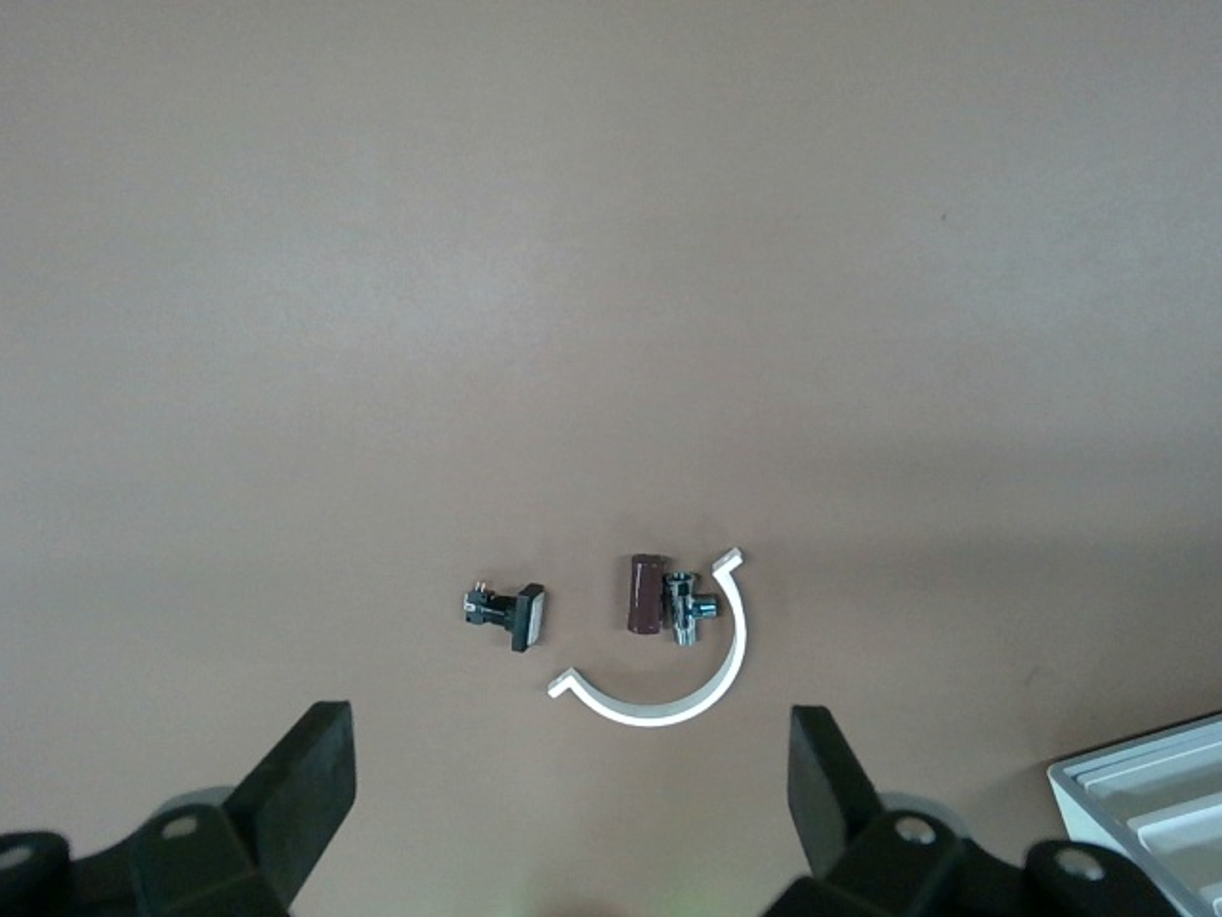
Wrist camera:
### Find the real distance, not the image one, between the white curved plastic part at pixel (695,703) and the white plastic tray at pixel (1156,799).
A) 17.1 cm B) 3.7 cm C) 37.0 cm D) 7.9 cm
C

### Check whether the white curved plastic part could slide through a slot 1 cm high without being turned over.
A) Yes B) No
B

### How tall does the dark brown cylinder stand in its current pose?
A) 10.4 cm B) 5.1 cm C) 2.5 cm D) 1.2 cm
C

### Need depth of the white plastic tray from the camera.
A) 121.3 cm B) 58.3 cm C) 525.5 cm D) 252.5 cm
B

